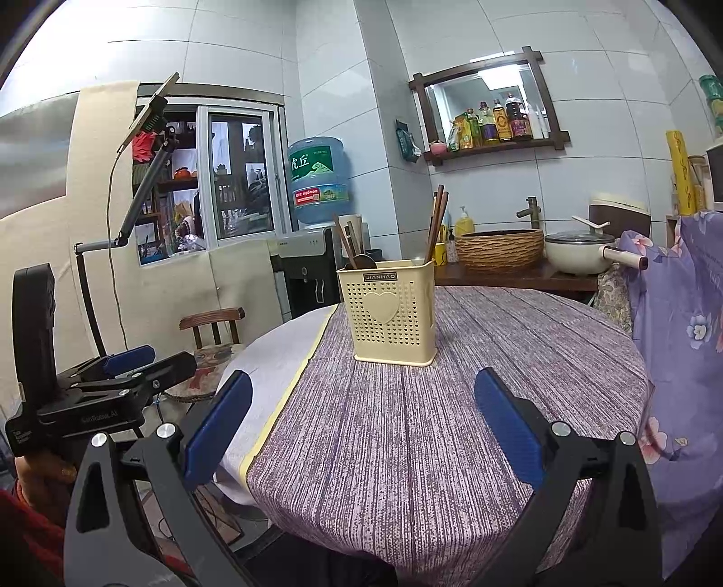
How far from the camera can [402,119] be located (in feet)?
3.89

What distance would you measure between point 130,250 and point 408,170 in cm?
124.7

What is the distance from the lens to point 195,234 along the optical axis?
3.593 ft

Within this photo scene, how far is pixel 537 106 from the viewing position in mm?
896

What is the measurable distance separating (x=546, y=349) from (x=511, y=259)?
598mm

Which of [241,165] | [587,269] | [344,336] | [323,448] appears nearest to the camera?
[323,448]

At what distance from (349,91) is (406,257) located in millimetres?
859

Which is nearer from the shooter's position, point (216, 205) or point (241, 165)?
point (216, 205)

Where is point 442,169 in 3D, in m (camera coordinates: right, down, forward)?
(0.423, -0.652, 1.335)

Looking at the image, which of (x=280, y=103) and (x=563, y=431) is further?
(x=280, y=103)

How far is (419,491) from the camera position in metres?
0.19

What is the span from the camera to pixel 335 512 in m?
0.17

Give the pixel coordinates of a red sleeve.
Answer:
(27, 537)

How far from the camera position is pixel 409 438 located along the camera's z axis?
257 millimetres

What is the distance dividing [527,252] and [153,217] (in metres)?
1.51

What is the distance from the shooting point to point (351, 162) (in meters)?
1.21

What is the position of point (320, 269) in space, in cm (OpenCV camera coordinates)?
(-16.9, -9.0, 110.4)

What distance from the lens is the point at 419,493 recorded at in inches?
7.26
